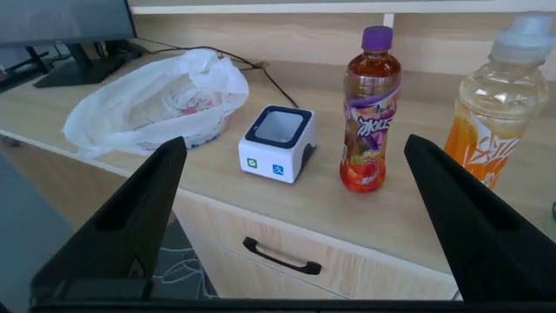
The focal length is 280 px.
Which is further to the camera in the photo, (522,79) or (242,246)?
(242,246)

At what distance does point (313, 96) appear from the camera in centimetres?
63.2

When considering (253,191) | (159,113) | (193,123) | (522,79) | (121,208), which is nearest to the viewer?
(121,208)

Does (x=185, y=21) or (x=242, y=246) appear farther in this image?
(x=185, y=21)

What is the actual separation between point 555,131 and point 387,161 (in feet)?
0.880

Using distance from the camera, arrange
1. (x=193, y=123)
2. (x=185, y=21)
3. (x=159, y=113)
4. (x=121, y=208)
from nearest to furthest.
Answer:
(x=121, y=208), (x=193, y=123), (x=159, y=113), (x=185, y=21)

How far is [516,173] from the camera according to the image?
394mm

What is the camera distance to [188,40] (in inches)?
35.74

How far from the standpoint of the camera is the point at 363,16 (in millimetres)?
631

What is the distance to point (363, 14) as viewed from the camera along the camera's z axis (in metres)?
0.628

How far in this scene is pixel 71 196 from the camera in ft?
3.614

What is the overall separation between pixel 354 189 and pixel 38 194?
118.6 cm

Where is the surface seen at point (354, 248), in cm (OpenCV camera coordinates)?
(9.3, 11.5, 34.4)

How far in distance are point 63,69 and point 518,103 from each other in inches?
45.77

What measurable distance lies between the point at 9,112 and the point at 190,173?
0.642 m

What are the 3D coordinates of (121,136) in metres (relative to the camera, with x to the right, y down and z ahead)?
(-0.280, -0.031, 0.504)

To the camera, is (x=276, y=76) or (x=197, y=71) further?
(x=276, y=76)

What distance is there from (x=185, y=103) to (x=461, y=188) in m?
0.656

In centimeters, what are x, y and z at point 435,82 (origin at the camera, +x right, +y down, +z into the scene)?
(33.1, -15.1, 59.1)

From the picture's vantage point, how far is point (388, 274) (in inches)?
13.30

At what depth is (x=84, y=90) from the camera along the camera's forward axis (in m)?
0.819

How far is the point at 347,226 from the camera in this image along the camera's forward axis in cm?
36.8

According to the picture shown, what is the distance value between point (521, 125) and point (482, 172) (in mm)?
64
